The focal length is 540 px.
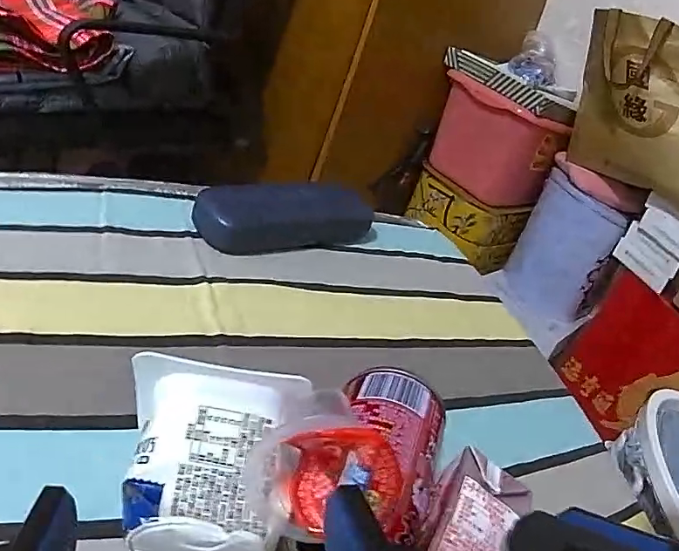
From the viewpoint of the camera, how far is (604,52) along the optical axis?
31.06 inches

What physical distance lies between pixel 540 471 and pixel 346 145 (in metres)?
0.750

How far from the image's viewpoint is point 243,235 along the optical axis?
1.107 feet

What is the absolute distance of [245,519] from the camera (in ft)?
0.469

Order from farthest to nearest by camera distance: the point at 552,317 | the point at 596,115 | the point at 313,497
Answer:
1. the point at 552,317
2. the point at 596,115
3. the point at 313,497

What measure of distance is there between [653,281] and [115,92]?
0.943 metres

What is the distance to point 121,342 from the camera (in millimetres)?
241

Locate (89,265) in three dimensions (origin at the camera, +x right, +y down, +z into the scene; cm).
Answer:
(-13.8, -0.8, 27.8)

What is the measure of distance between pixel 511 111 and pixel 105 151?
0.680 metres

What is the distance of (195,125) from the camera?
33.62 inches

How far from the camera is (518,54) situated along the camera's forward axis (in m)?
1.100

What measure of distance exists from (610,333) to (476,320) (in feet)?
2.228

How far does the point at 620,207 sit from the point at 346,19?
576mm

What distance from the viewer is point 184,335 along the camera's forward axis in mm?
262

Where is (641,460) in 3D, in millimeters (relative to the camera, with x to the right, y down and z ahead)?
(240, 124, 348)

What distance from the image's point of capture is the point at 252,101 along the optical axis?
3.170 ft

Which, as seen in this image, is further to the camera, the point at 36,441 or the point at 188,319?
the point at 188,319

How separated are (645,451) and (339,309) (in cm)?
26.2

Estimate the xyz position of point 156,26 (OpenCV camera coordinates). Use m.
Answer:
(-0.234, -0.365, 0.679)

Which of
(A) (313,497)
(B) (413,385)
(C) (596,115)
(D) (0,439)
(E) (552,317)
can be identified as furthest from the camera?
(E) (552,317)

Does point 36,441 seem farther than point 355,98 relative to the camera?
No

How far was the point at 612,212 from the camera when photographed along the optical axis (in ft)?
2.972

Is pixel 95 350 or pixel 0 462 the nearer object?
pixel 0 462
